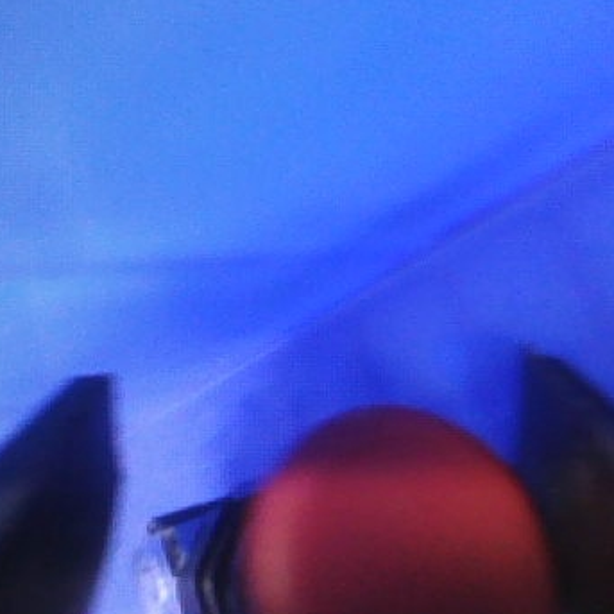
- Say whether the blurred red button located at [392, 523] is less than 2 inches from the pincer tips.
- yep
